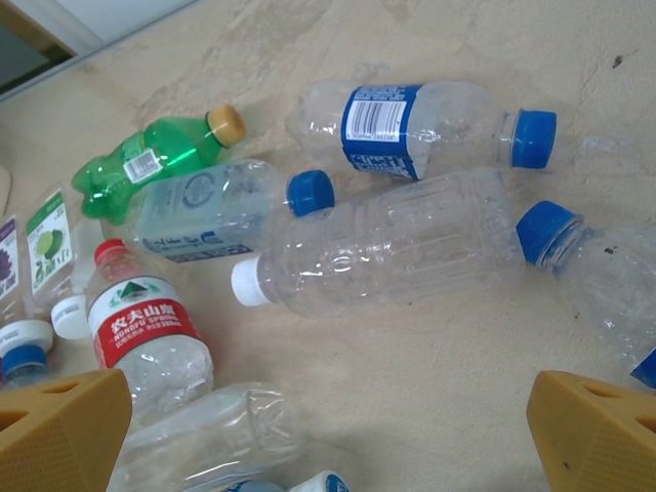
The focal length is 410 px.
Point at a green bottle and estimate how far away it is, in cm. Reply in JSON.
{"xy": [174, 146], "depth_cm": 31.7}
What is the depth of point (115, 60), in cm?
53.1
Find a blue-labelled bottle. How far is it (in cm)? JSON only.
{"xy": [605, 267], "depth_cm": 15.9}
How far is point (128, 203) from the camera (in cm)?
34.7
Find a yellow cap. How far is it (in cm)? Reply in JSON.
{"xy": [223, 120], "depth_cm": 31.4}
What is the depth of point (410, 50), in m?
0.310
